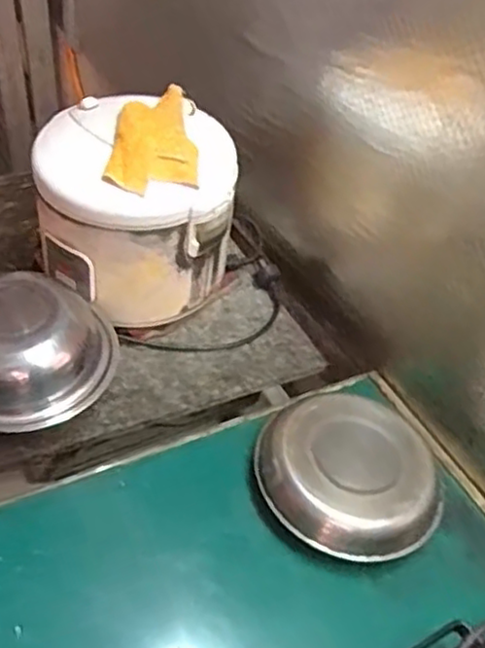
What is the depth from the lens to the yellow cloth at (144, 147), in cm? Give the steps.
Opposite edges: (174, 83), (174, 184)
Actual size parallel to the image plane ≈ 12.1 cm
Apparent size = 184 - 83 = 101 px
Focal length ≈ 690 px
Distance from the camera = focal length · actual size / apparent size = 690 · 12.1 / 101 = 82.7 cm
